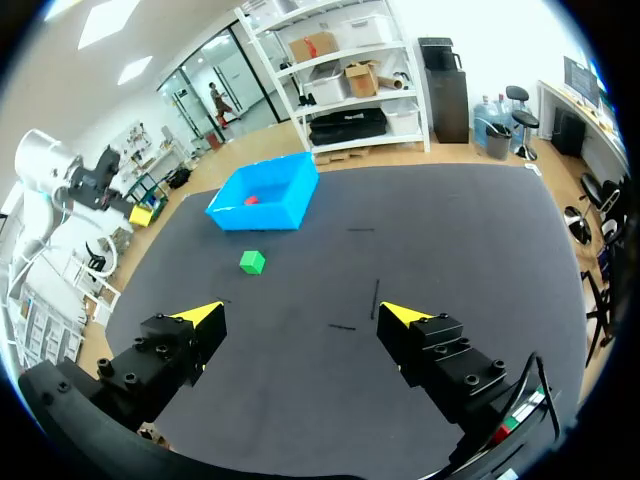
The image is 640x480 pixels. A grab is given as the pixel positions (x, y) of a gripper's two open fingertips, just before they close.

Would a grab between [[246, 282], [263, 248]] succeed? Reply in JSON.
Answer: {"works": true}

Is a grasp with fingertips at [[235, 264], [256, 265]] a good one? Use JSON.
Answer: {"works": false, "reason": "finger_hits_object"}

